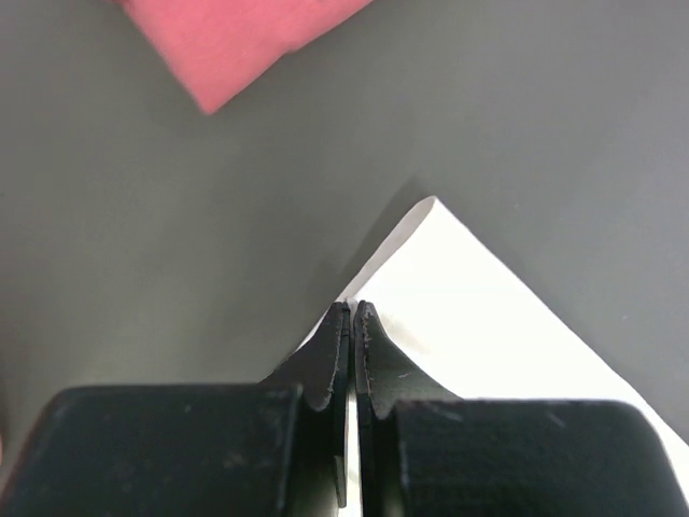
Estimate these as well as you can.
(1) I'm trying to tell which is farther from the camera, point (215, 310) or point (619, 316).
Solution: point (619, 316)
(2) Tell me how far into the scene point (10, 385) sits, measured from the camera. Use mm. Leave out the unit.
Solution: 147
(3) Which has the larger distance to the camera, point (249, 253) or point (305, 375)?
Solution: point (249, 253)
(4) How far off is point (619, 316) from point (478, 166)? Use mm. Leave out the unit.
Solution: 106
(5) Find the distance between point (249, 253) and point (10, 385). Use mm. Leave out the unit.
Solution: 95
(6) how far apart point (305, 375) and point (109, 351)
Use mm. Leave out the unit.
Solution: 107
(7) what is distance of point (478, 166) to the camera
Use mm. Leave out the unit.
Solution: 182
(8) Give the depth of point (109, 351) relative to the camera. Use mm. Leave out the unit.
Solution: 154
